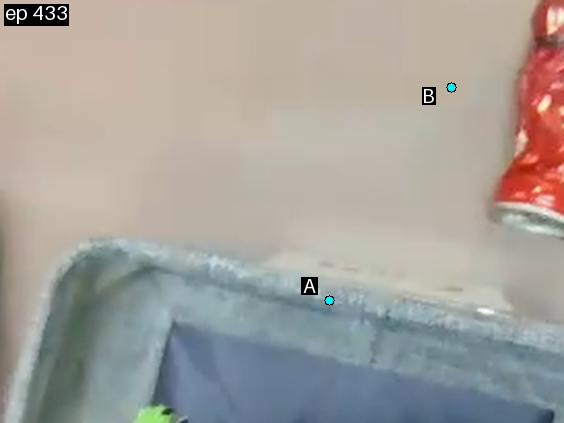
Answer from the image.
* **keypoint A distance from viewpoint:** 31 centimeters
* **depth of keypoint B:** 40 centimeters
